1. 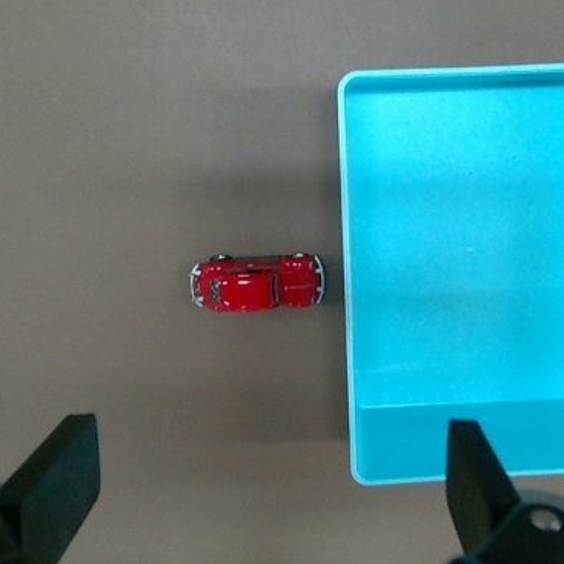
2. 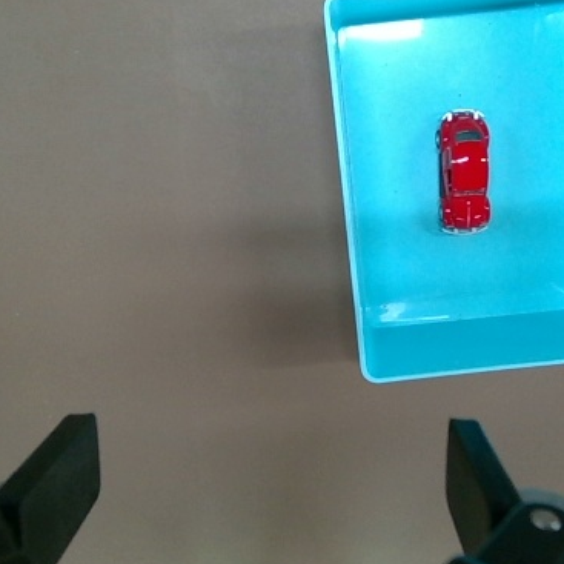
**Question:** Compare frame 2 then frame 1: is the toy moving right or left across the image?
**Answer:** Left

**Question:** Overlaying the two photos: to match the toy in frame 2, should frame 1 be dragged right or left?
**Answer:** Right

